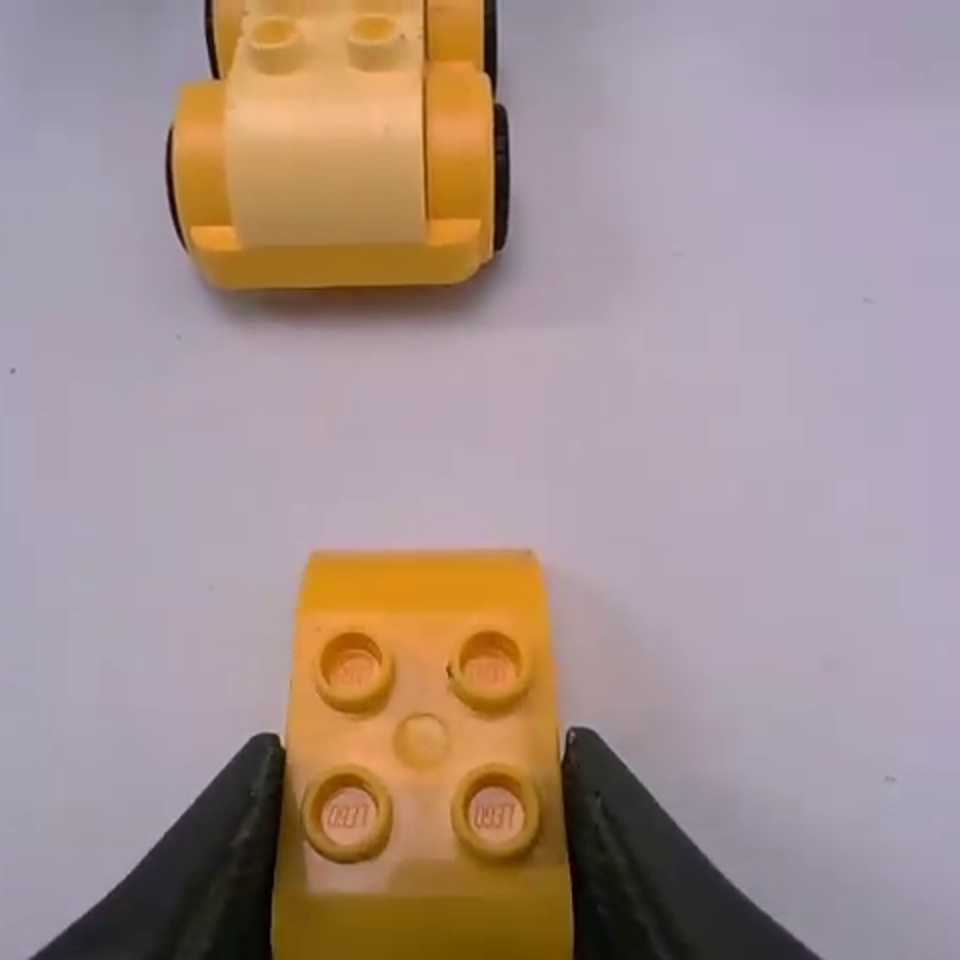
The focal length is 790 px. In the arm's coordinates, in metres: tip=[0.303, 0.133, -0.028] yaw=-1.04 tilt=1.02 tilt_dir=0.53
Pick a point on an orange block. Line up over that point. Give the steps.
Orange block: at (421, 747)
Where the gripper would land: (428, 776)
Gap right in the picture ~ 0.000 m
Gap up in the picture ~ 0.001 m
Picture right, in the arm's axes = (cos(yaw), sin(yaw)) = (cos(-1.04), sin(-1.04)) = (0.506, -0.862)
Picture up, in the arm's axes = (-sin(yaw), cos(yaw)) = (0.862, 0.506)
Move = gap right * picture right + gap up * picture up = 0.000 * (0.506, -0.862) + 0.001 * (0.862, 0.506) = (0.001, 0.001) m
New position = tip + move = (0.303, 0.133) + (0.001, 0.001) = (0.304, 0.134) m
Distance to move = sqrt(0.001**2 + 0.001**2) = 0.001 m
Lined up already (within 0.02 m)? 0.001 < 0.02, so yes
